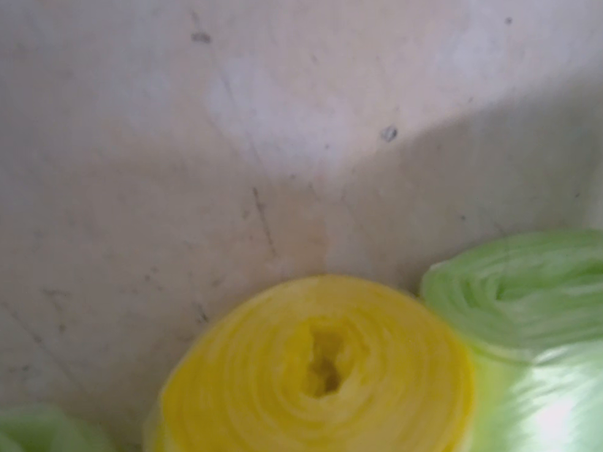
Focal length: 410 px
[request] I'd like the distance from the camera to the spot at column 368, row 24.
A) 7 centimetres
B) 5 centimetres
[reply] A) 7 centimetres
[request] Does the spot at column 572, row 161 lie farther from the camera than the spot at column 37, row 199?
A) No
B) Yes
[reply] B) Yes
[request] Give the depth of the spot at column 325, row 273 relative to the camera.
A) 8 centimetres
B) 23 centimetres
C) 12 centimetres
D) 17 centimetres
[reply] A) 8 centimetres
